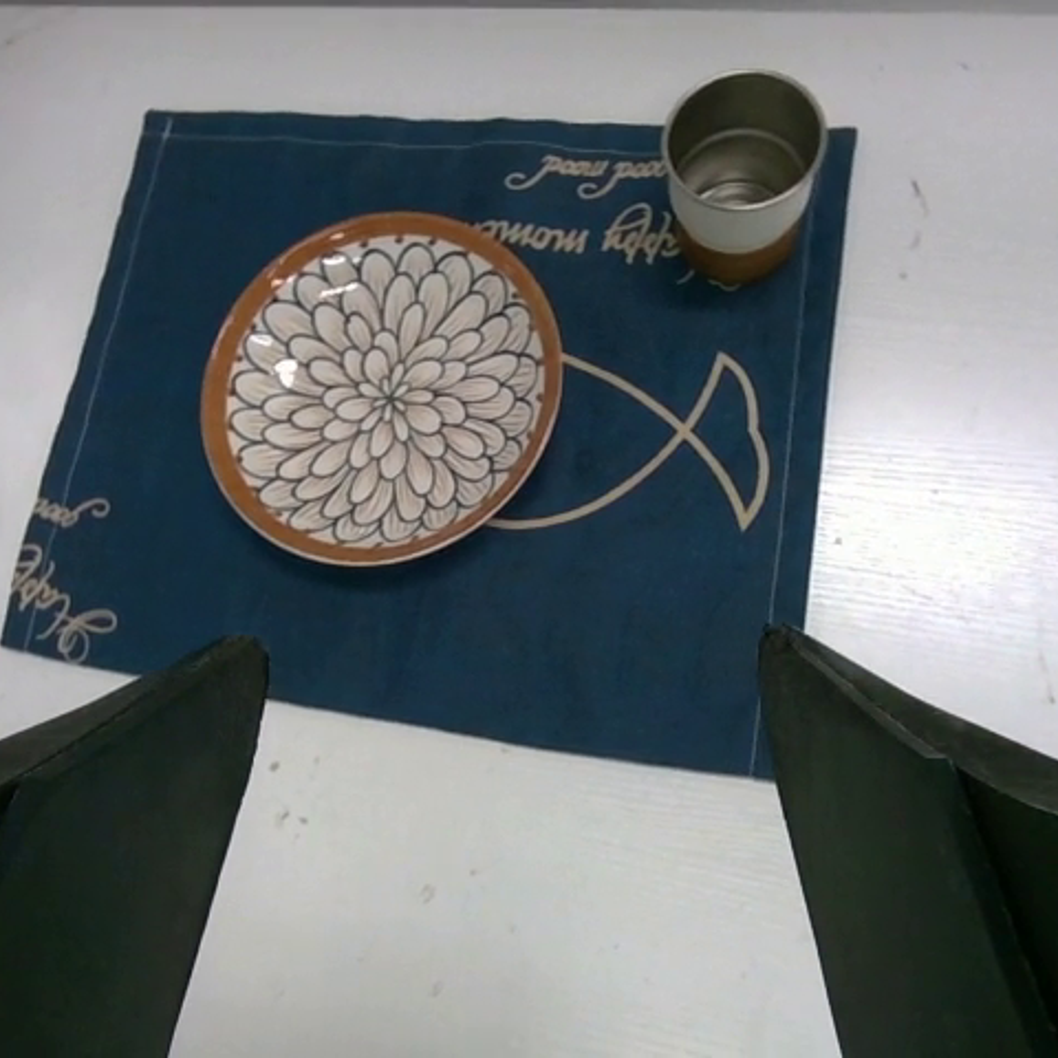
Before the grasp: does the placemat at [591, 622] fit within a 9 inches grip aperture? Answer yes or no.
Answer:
No.
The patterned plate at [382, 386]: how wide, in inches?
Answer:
8.0 inches.
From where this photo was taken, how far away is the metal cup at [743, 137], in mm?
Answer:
459 millimetres.
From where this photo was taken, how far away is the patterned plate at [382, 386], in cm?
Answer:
50.2 centimetres.
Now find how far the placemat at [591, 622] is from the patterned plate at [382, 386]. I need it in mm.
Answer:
182 millimetres.
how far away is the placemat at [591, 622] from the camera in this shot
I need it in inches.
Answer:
18.0 inches.
